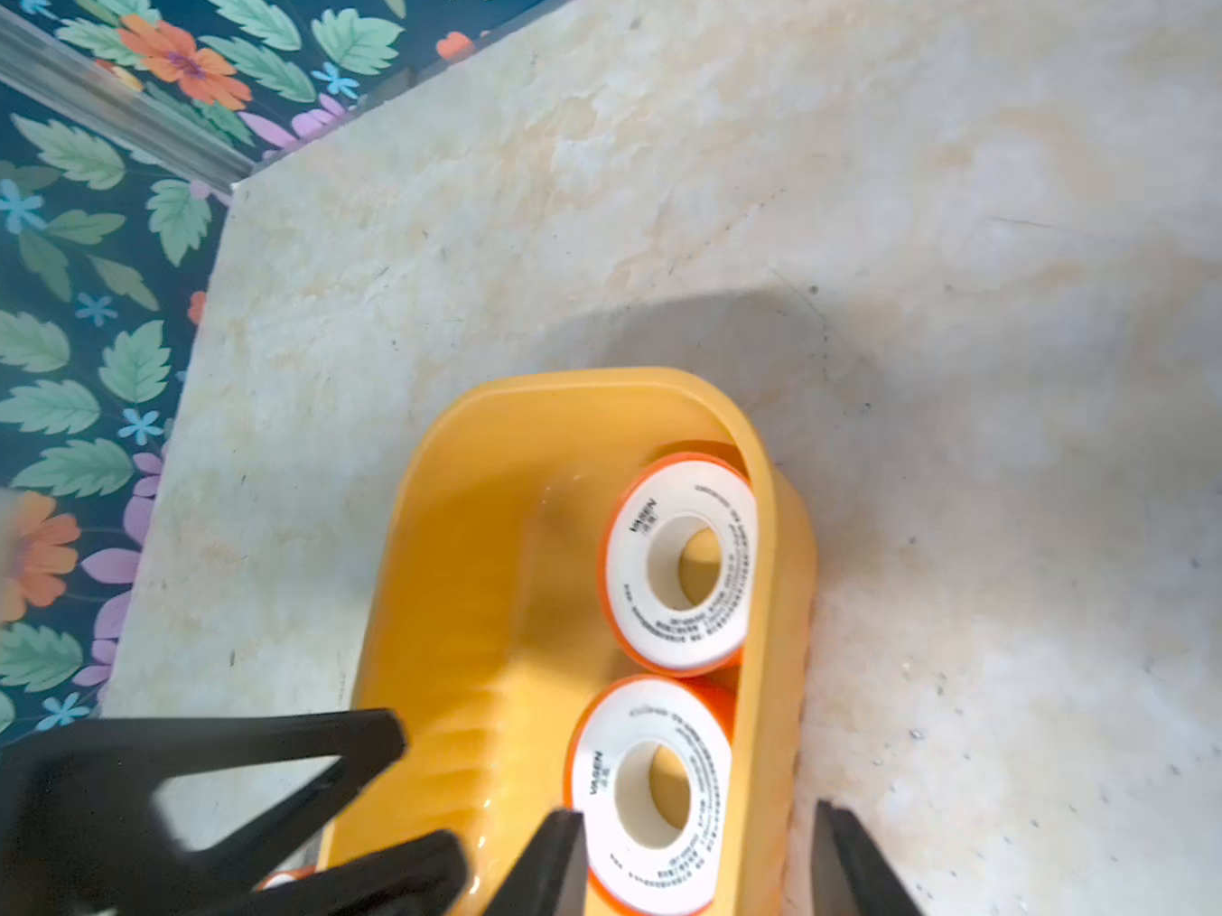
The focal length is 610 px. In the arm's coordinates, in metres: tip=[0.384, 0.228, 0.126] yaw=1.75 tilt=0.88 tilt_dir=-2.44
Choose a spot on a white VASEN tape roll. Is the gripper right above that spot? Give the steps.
White VASEN tape roll: pixel (692, 494)
Spot straight below the gripper: (867, 765)
Gap right in the image ≈ -0.042 m
Gap up in the image ≈ 0.079 m
Image right, in the arm's axes = (cos(yaw), sin(yaw)) = (cos(1.75), sin(1.75)) = (-0.178, 0.984)
Image up, in the arm's axes = (-sin(yaw), cos(yaw)) = (-0.984, -0.178)
Move = gap right × image right + gap up × image up = -0.042 × (-0.178, 0.984) + 0.079 × (-0.984, -0.178) = (-0.070, -0.055) m
Goal = tip + move = (0.384, 0.228) + (-0.070, -0.055) = (0.314, 0.173) m
Distance to move = √((-0.070)² + (-0.055)²) = 0.089 m
Lined up (within 0.02 m)? 0.089 ≥ 0.02, so no
